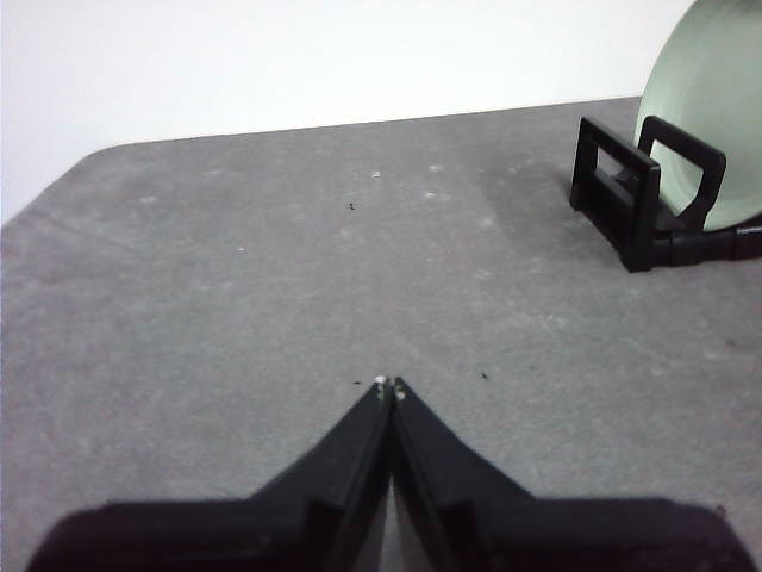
> Suppose the plate rack @ 631,207 moved straight down the image without any sideways drift. Would it end up in the right half of the frame?
yes
> Want the green plate @ 716,113 closer to the image centre? Push it from which side, left or right?
right
